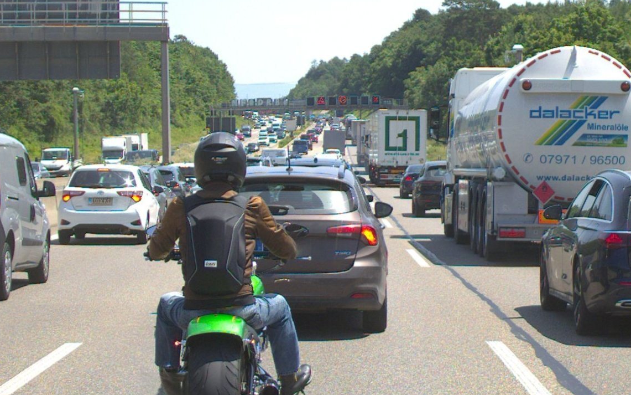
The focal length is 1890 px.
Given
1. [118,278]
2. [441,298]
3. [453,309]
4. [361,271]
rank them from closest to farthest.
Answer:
[361,271] → [453,309] → [441,298] → [118,278]

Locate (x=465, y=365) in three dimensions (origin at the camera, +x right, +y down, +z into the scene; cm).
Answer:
(113, 126, 1428)

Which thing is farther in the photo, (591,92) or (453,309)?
(591,92)

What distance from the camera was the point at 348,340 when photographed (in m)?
16.1

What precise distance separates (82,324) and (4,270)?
270cm

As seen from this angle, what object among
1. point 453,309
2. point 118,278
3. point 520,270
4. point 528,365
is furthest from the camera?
point 520,270

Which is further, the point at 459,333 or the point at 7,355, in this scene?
the point at 459,333

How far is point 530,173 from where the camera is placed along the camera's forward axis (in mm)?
29149

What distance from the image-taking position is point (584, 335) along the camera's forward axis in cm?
1685

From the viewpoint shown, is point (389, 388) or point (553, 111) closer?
point (389, 388)

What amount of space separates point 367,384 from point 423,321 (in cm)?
534

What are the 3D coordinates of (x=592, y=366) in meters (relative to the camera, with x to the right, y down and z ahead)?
(2.09, 1.27, 14.28)

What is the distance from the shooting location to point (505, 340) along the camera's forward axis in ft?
53.5

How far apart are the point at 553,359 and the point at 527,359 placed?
20 centimetres

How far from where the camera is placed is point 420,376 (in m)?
13.6

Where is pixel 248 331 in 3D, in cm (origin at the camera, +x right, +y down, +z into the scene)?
(-33, 65, 935)

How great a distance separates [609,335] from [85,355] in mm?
4518

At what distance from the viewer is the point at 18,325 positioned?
17413 millimetres

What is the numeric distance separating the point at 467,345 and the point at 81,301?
5.93 m

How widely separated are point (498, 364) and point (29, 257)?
789 cm

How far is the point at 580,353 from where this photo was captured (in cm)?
1521

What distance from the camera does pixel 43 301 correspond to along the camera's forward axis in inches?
801

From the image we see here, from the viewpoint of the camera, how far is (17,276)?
2034cm
